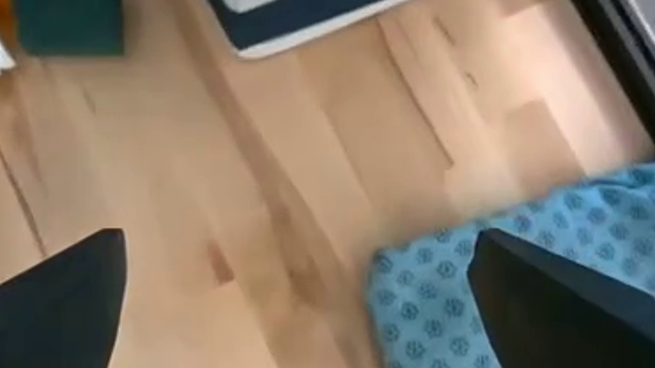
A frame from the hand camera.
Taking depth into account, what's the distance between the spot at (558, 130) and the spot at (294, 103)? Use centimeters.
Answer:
16.6
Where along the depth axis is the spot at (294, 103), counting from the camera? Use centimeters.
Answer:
33.7
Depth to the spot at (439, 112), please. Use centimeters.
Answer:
35.7
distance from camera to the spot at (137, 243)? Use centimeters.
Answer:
30.5
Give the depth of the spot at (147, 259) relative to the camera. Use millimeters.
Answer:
306
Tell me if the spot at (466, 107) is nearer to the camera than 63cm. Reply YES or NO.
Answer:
YES.
